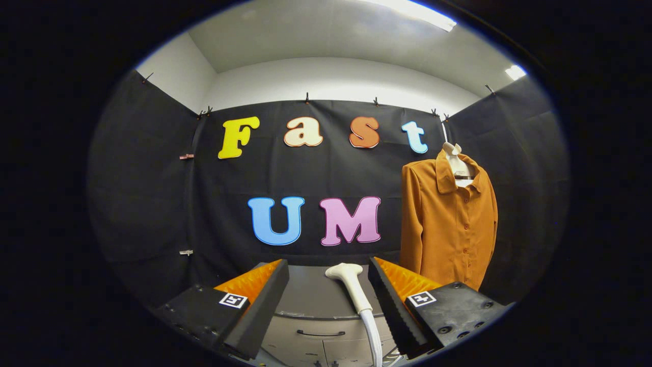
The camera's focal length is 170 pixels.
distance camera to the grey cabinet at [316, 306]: 312 millimeters.
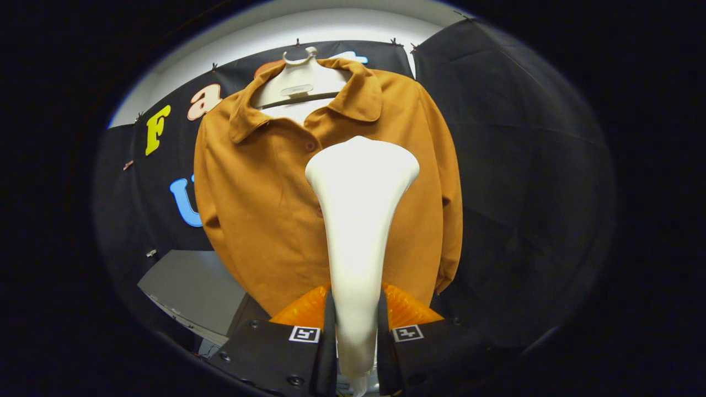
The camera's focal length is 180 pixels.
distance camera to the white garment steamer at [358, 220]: 110 millimeters.
